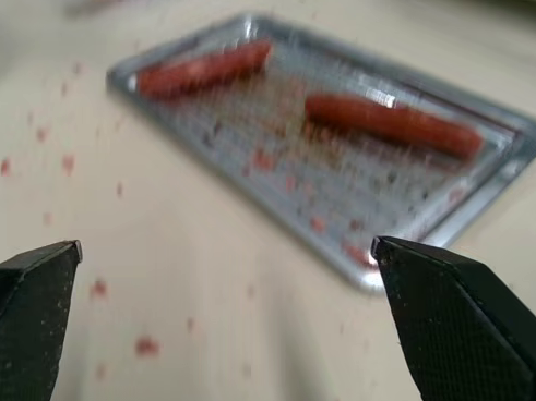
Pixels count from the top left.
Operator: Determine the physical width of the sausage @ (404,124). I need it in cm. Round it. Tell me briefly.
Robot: Measured across, the sausage @ (404,124) comes to 2 cm.
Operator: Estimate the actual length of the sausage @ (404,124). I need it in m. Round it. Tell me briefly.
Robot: The length of the sausage @ (404,124) is about 0.10 m.
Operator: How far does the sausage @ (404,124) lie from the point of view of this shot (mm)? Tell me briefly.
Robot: The sausage @ (404,124) has a depth from the camera of 235 mm.
